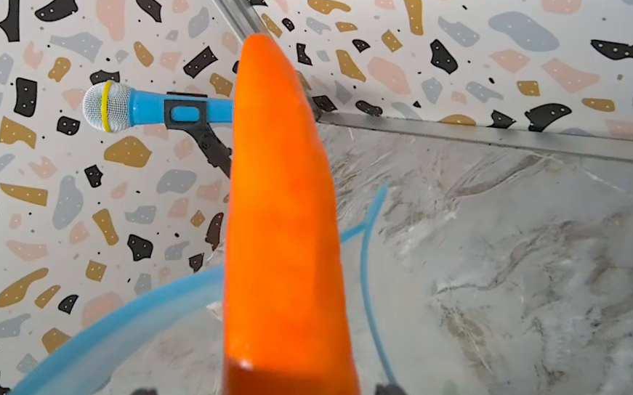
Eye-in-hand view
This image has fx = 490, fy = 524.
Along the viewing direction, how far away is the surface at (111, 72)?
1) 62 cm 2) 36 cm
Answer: 1
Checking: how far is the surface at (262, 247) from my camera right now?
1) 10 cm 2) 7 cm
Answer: 1
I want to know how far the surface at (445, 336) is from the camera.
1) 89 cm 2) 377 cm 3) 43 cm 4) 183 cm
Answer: 3
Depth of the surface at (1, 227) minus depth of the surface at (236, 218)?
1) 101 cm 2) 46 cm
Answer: 2
